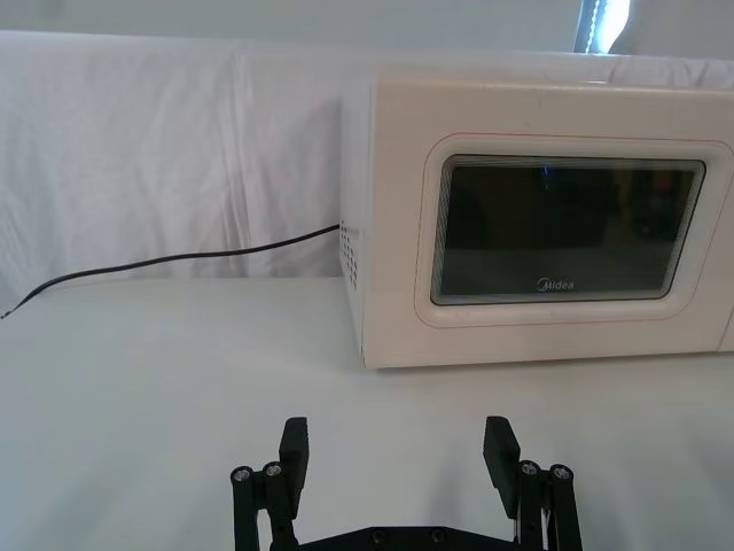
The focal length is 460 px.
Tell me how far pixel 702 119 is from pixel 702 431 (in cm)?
24.3

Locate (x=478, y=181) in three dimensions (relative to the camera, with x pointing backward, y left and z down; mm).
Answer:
(-345, -82, -71)

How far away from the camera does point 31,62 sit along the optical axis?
1.822 ft

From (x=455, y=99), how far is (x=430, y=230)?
0.096m

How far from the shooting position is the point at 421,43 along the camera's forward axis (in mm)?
817

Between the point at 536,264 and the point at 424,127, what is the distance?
15.4cm

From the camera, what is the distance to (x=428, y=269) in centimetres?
36.5

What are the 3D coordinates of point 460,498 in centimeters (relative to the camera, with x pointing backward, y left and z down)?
(-29.5, -5.8, 14.6)

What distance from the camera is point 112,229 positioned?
0.633m

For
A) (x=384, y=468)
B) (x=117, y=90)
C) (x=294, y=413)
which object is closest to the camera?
(x=384, y=468)

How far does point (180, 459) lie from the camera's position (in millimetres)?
323

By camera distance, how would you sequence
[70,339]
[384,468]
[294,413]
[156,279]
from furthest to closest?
[156,279] > [70,339] > [294,413] > [384,468]

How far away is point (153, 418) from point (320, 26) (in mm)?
703

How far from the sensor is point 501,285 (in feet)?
1.270

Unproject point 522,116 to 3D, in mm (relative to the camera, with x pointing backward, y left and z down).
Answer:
(-324, -108, -114)

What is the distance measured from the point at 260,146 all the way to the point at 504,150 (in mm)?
390

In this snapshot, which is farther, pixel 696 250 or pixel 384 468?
pixel 696 250

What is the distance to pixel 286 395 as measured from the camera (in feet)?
1.282

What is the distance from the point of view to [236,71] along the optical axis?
587mm

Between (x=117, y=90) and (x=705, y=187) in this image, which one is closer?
(x=705, y=187)

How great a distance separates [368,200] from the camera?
0.339 meters

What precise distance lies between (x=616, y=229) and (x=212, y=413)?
368mm
